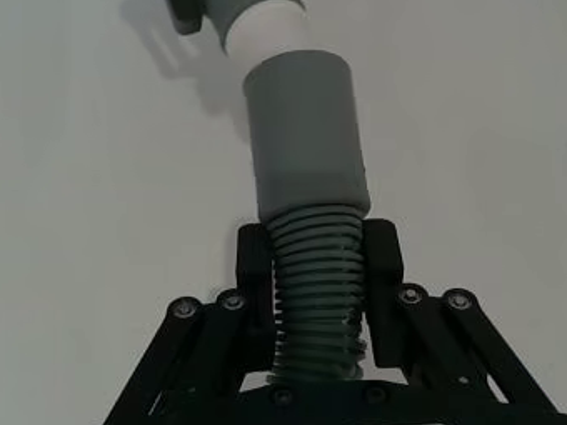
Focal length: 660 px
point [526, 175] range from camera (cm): 31
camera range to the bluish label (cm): Not in the image
